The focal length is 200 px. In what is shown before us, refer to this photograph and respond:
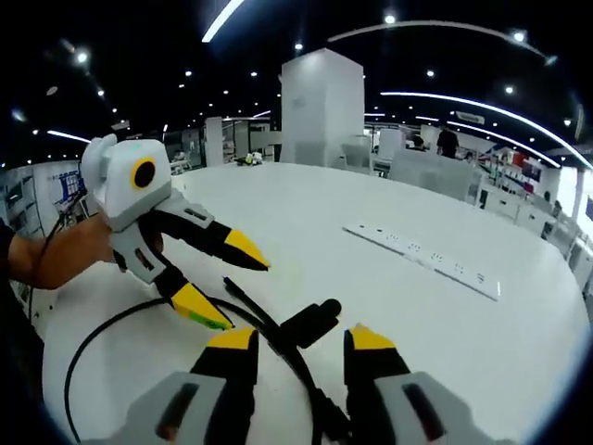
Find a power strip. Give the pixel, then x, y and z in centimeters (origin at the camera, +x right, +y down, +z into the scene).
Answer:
(422,260), at (18.4, 3.7, 24.8)

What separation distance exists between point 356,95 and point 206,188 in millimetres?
3083

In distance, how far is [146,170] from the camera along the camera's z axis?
0.383ft

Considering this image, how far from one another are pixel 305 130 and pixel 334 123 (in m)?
0.45

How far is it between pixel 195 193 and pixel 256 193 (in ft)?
0.83

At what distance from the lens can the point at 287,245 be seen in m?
0.30

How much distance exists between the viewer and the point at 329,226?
14.05 inches

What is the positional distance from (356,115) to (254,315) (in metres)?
3.36

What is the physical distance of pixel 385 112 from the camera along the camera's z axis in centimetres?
467.2

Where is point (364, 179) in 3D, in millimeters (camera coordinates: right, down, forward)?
(293, -249, 812)

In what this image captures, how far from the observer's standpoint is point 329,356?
0.14m

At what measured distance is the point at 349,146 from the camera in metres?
2.29

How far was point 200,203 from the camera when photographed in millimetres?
512

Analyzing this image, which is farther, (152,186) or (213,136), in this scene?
(213,136)

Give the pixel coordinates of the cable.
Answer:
[96,332]

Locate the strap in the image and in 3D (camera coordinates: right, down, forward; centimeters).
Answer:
[310, 322], at (1.1, 7.9, 16.6)

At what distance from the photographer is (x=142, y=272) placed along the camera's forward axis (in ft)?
0.38

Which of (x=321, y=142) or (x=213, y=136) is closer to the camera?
(x=321, y=142)

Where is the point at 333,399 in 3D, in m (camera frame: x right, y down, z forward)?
(0.024, 0.116, 0.100)
